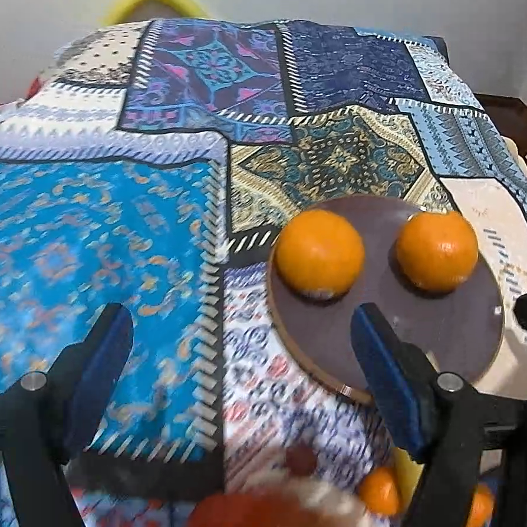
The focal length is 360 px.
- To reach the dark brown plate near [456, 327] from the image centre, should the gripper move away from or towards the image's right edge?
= towards
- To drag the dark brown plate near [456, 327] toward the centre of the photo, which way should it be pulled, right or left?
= left
